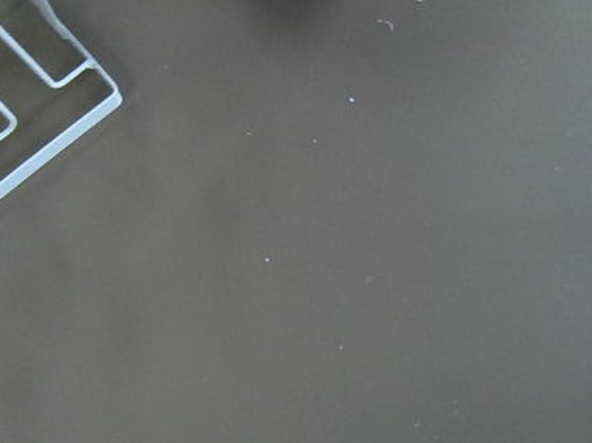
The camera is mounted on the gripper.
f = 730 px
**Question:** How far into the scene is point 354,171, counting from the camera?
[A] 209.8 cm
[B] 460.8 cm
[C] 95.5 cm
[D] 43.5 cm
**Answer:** D

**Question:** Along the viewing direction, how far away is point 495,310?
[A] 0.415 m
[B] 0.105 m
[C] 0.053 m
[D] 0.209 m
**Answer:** A

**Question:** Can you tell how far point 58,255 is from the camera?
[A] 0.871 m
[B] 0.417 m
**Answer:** B

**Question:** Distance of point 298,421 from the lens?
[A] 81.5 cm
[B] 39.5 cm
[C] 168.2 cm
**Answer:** B

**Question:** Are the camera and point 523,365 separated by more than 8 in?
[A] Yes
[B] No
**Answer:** A

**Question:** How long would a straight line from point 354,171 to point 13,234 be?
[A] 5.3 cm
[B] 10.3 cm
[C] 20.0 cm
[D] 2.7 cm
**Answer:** C

